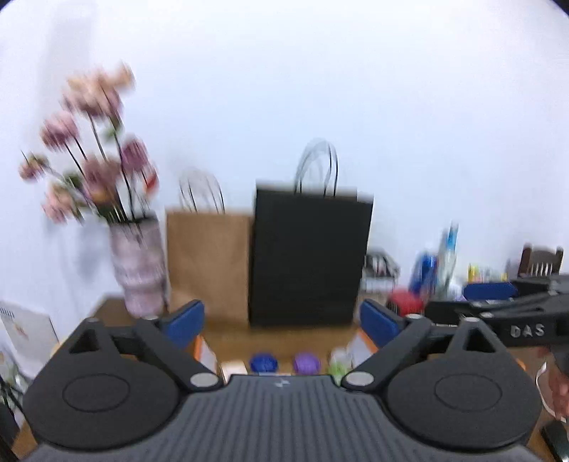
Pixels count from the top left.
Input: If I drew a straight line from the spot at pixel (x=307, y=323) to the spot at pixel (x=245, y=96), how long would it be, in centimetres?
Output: 56.3 cm.
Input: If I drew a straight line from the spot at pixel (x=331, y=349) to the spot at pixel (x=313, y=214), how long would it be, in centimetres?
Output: 29.1 cm.
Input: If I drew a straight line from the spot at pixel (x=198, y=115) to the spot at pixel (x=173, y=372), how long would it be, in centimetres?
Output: 61.6 cm.
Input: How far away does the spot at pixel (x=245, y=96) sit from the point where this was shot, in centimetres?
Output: 55.5 cm.
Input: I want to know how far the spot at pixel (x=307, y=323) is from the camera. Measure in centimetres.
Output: 62.7 cm.
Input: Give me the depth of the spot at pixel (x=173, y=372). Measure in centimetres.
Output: 6.1 cm.
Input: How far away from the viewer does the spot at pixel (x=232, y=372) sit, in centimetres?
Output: 42.3 cm.
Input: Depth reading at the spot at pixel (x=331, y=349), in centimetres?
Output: 52.0 cm.
